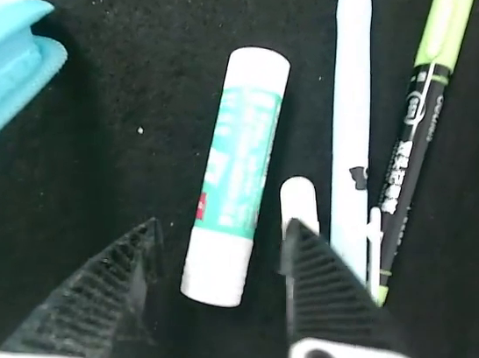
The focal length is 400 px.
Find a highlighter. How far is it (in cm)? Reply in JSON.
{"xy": [421, 143], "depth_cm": 13.4}
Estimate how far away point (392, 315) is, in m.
0.138
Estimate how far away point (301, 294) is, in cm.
9.8
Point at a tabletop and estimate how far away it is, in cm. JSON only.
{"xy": [141, 64], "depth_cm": 15.5}
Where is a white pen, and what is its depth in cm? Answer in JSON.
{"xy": [351, 125], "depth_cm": 13.6}
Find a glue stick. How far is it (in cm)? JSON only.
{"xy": [236, 178], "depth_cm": 13.1}
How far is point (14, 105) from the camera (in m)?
0.121
